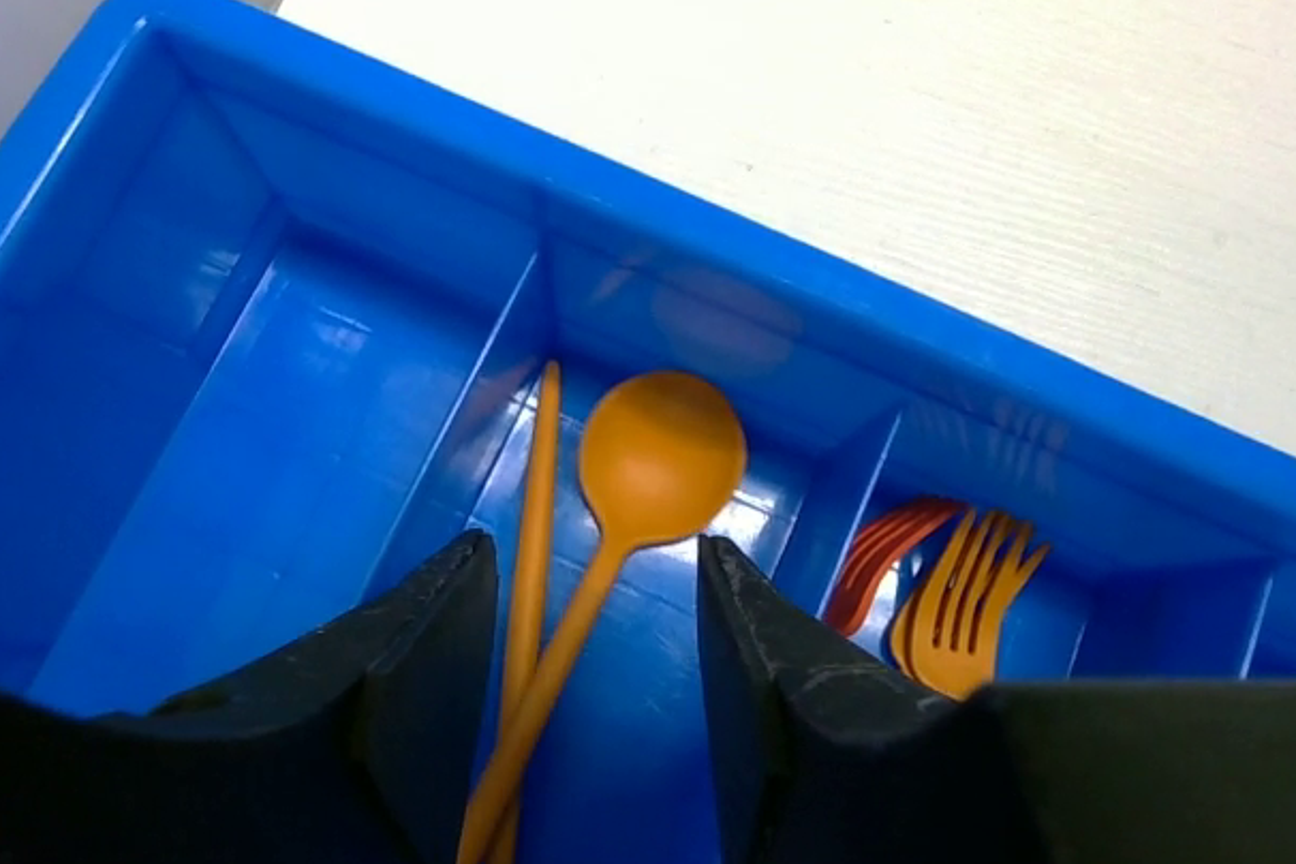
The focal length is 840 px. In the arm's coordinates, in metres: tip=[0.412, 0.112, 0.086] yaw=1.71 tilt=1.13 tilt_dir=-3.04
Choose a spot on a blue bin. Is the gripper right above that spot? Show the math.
Blue bin: at (270, 281)
Going straight down, the gripper lands at: (585, 586)
Offset right in the picture ≈ -0.087 m
Offset up in the picture ≈ 0.083 m
Picture right, in the arm's axes = (cos(yaw), sin(yaw)) = (cos(1.71), sin(1.71)) = (-0.139, 0.990)
Picture up, in the arm's axes = (-sin(yaw), cos(yaw)) = (-0.990, -0.139)
Move = offset right * picture right + offset up * picture up = -0.087 * (-0.139, 0.990) + 0.083 * (-0.990, -0.139) = (-0.070, -0.098) m
Target = tip + move = (0.412, 0.112) + (-0.070, -0.098) = (0.342, 0.014) m
Length of the move = sqrt((-0.070)^2 + (-0.098)^2) = 0.120 m
Lined up (within 0.02 m)? 0.120 >= 0.02, so no
